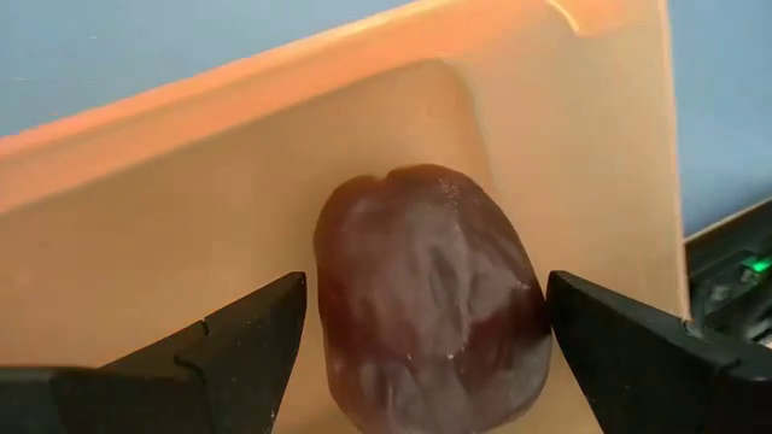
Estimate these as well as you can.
Where along the depth axis is the orange tray located at 182,229, counting from the camera? Use a full sentence. Looking through the camera, the orange tray located at 182,229 is about 133mm away.
What lateral offset separates the orange tray located at 182,229 from the gripper's fingertips? Use a full sentence. The TCP must translate sideways to align with the orange tray located at 182,229, by 82mm left.
From the wrist camera view, how far is the dark-red fruit located at 428,303 from the fingertips? Use a full sentence. Measured at the fingertips, my distance to the dark-red fruit located at 428,303 is 17mm.
Estimate the vertical offset, in the gripper's own frame, from the end-effector axis to the orange tray located at 182,229. Use a full sentence. The gripper-frame vertical offset from the gripper line to the orange tray located at 182,229 comes out to 5mm up.
